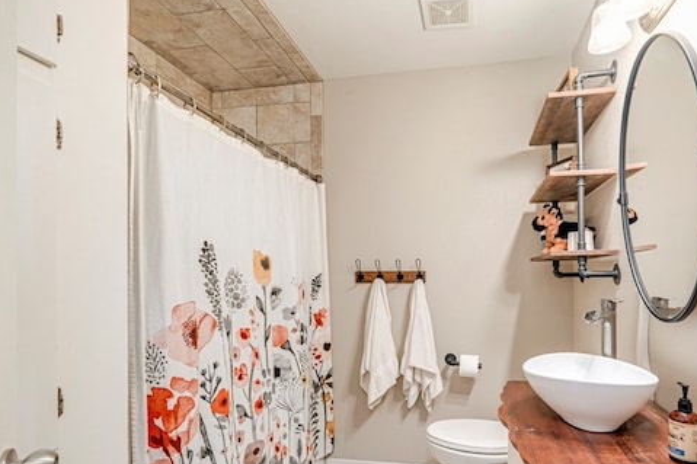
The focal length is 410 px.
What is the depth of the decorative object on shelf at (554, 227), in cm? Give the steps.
Endpoints: (553, 202), (553, 252)
True span ≈ 24.2 cm
Span in pixels = 252 - 202 = 50 px
Depth = focal length · true span / span in pixels = 410 · 24.2 / 50 = 198.4 cm
